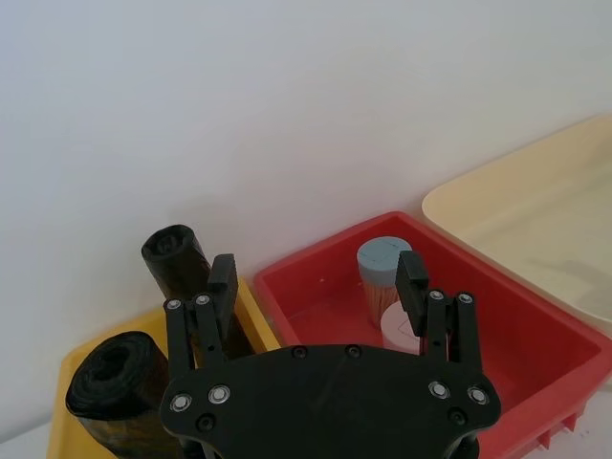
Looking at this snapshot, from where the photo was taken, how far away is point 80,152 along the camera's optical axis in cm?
29.5

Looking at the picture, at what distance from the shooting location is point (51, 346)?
1.182 feet

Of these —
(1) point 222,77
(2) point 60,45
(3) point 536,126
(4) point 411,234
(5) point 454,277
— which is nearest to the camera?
(2) point 60,45

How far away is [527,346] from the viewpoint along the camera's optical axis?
0.969 ft

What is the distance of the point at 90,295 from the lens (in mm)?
353

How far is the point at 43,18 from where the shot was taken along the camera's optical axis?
24.9 cm

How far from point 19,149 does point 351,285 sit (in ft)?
1.10

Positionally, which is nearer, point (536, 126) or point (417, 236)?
point (417, 236)

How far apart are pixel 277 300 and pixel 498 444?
0.24m

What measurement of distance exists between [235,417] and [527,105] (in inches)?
19.82

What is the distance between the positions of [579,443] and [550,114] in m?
0.39

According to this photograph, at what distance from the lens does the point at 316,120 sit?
35.9 cm

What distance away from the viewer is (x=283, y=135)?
1.156 ft

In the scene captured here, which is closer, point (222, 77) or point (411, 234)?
point (222, 77)

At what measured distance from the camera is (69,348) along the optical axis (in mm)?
367

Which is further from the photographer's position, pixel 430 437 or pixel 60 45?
pixel 60 45

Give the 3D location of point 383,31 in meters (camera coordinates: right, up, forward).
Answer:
(0.074, 0.186, 0.349)

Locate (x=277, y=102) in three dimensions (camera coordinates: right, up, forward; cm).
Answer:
(-2.5, 11.5, 33.8)

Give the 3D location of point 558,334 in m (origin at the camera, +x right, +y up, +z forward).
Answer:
(0.178, -0.073, 0.261)

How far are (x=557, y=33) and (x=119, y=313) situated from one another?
0.57 m

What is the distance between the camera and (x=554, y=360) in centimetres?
27.4

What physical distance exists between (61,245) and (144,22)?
0.20 meters

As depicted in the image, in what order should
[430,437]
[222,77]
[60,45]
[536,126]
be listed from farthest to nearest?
[536,126] → [222,77] → [60,45] → [430,437]
